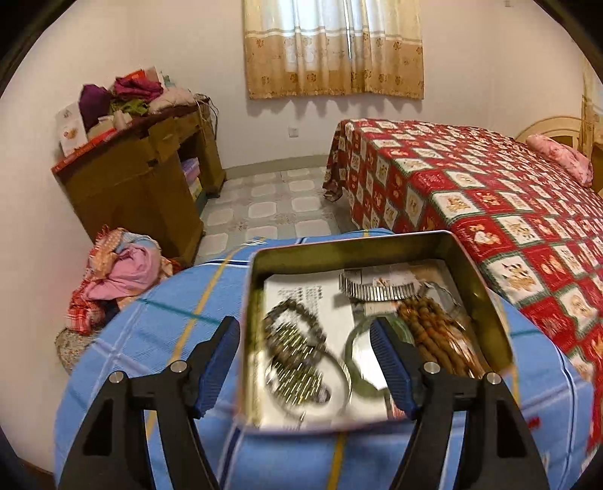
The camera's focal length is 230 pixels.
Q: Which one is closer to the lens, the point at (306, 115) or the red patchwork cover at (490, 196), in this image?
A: The red patchwork cover at (490, 196).
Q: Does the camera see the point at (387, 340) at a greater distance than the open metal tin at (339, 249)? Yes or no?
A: No.
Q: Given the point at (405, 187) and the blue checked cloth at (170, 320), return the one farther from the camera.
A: The point at (405, 187).
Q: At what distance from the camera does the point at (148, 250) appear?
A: 849 millimetres.
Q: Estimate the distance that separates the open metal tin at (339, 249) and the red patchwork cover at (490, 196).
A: 413 millimetres.
